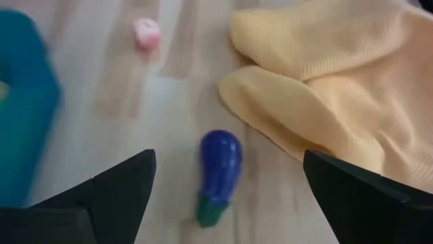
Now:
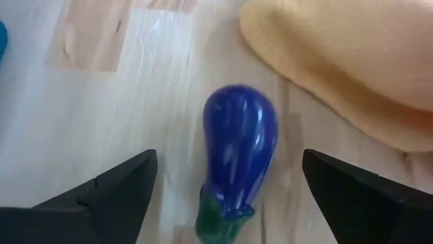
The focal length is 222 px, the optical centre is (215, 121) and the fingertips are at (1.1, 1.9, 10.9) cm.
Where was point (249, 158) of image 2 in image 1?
[227, 173]
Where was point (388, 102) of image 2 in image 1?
[305, 140]
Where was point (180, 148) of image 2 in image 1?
[183, 168]
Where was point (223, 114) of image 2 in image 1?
[211, 147]
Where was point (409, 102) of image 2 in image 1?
[312, 140]
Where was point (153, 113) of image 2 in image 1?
[165, 146]
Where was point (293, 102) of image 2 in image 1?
[252, 139]
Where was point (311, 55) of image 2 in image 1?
[261, 112]
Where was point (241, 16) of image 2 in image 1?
[219, 86]
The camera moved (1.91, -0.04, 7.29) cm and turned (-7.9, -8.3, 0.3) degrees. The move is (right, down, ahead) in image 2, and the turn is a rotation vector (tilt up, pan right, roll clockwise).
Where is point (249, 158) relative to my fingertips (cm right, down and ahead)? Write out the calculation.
Match in image 1: (227, 173)
Lens distortion: small
With the camera's turn undone = (227, 173) rotated by (7.9, 8.3, -0.3) degrees = (259, 142)
Shift in y = 142 − 158 = -16 px
Pixels from centre = 142 − 121 = 21 px
Depth = (focal length × move down − pixels from centre × move ahead) ÷ shift = (222 × (-0.04) − 21 × 7.29) ÷ (-16) = (-8.88 − 153.09) ÷ (-16) = -161.97 ÷ (-16) = 10.1 cm
Right of the camera = (x − centre x) × depth ÷ focal length = (249 − 215) × 10.1 ÷ 222 = 1.5 cm
Down from the camera = (y − centre y) × depth ÷ focal length = (158 − 121) × 10.1 ÷ 222 = 1.7 cm
Offset = (right, down, depth) − fingertips = (1.5, 1.7, 10.1) − (1.1, 1.9, 10.9) = (0.4, -0.2, -0.8) cm
Would the fingertips close on that exact spot? yes
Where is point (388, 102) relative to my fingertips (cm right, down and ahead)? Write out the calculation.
Match in image 1: (305, 140)
Lens distortion: small
With the camera's turn undone = (305, 140) rotated by (7.9, 8.3, -0.3) degrees = (345, 109)
Shift in x = 345 − 388 = -43 px
Pixels from centre = 345 − 215 = 130 px
Depth = (focal length × move right − pixels from centre × move ahead) ÷ shift = (222 × 1.91 − 130 × 7.29) ÷ (-43) = (424.02 − 947.7) ÷ (-43) = -523.68 ÷ (-43) = 12.2 cm
Right of the camera ≈ 9.7 cm
Down from the camera ≈ -1.0 cm
Offset = (right, down, depth) − fingertips = (9.7, -1.0, 12.2) − (1.1, 1.9, 10.9) = (8.6, -2.9, 1.3) cm
Would the fingertips close on that exact spot? no
